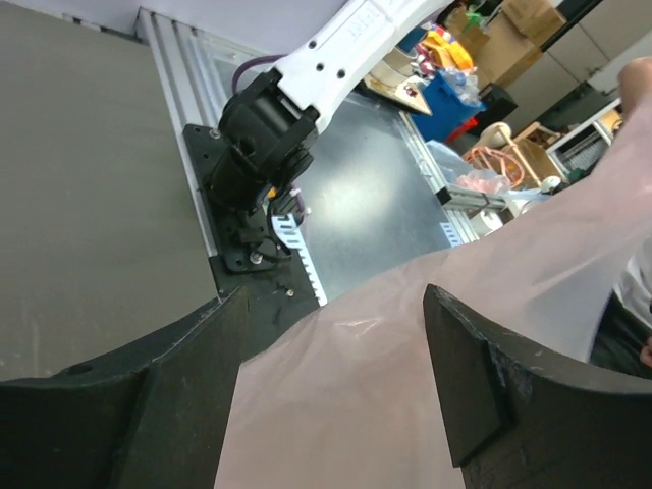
Given the spot at x=621, y=379 and the spot at x=95, y=200, the farther one from the lens is the spot at x=95, y=200.
The spot at x=137, y=393 sits 6.9cm from the camera.
Between the spot at x=522, y=23 and the spot at x=58, y=196, the one lying at greater depth is the spot at x=522, y=23.
From the viewpoint of this photo, the spot at x=309, y=93 is 34.6cm away.
The range from the camera to the spot at x=351, y=62 is 34.5cm.
In the real scene, the spot at x=137, y=393 and the spot at x=58, y=196 are separated by 34.5cm, point to point.
